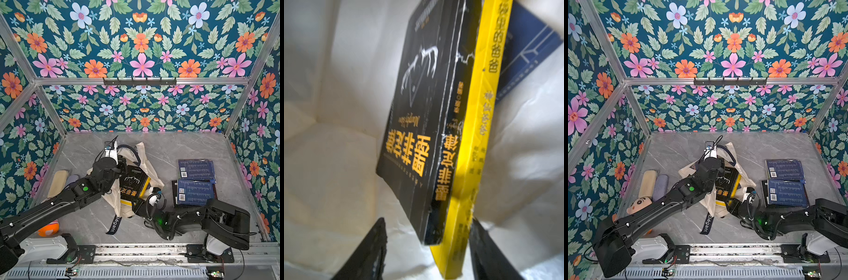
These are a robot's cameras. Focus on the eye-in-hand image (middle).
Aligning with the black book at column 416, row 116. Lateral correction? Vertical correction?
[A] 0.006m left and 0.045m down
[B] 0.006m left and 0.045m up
B
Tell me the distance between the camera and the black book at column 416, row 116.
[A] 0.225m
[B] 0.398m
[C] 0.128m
C
